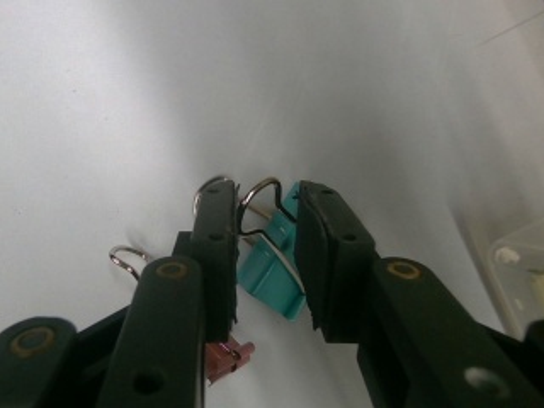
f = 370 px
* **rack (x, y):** No rack in view.
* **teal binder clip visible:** True.
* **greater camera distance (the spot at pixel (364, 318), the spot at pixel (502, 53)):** The spot at pixel (502, 53).
